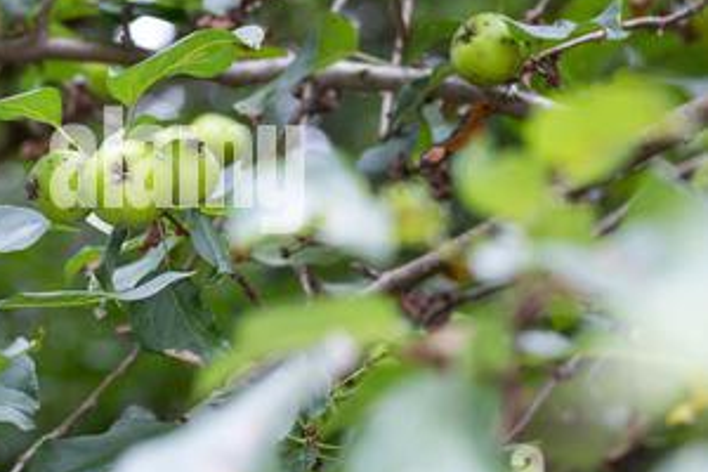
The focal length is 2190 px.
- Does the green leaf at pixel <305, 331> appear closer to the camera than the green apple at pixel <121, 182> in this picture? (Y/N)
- Y
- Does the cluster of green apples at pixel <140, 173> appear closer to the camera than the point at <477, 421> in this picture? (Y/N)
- N
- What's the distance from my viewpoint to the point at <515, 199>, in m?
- about 0.511 meters
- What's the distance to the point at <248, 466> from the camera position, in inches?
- about 20.0 inches
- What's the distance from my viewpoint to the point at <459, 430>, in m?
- about 0.504 meters
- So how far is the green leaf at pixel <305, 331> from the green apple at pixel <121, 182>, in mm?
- about 269 millimeters
